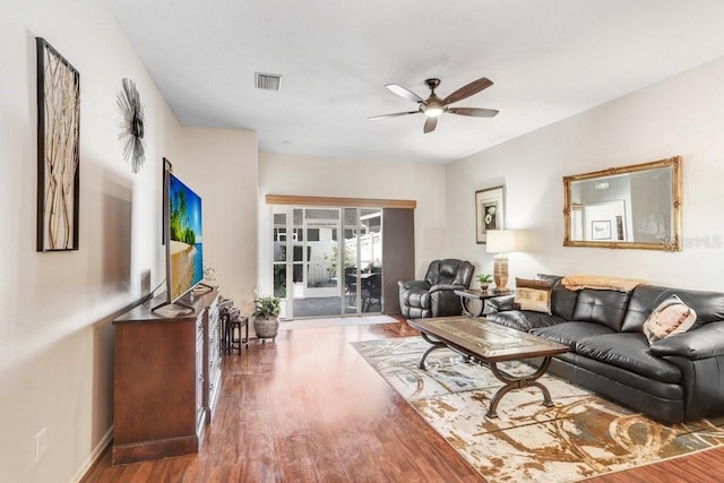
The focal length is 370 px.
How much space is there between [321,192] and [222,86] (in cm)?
292

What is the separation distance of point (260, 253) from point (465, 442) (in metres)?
4.39

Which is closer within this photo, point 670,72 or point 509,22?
point 509,22

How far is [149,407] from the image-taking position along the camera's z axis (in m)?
2.15

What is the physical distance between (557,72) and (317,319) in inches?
186

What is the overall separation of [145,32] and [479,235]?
5.05 meters

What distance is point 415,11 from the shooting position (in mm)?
2361

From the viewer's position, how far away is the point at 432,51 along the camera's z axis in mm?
2857

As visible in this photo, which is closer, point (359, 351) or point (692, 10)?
point (692, 10)

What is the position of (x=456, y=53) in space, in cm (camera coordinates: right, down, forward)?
(74, -148, 289)

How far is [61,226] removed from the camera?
5.83 ft

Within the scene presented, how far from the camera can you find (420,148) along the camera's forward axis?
580 centimetres

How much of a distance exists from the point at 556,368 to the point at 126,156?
3.98 m

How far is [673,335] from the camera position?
8.70 ft

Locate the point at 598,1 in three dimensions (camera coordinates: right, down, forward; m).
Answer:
(1.47, -1.49, 2.27)

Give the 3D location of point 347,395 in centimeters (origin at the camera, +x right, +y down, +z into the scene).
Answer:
(-12, 129, 307)

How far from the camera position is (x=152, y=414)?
2.15 m

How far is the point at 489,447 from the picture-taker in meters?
2.25

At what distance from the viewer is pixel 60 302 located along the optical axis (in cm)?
179

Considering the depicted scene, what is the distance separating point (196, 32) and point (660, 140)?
411cm

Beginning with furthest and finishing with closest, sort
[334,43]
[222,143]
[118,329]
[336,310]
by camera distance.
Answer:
[336,310] > [222,143] > [334,43] > [118,329]

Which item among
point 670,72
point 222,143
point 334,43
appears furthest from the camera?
point 222,143

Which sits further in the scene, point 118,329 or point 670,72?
point 670,72
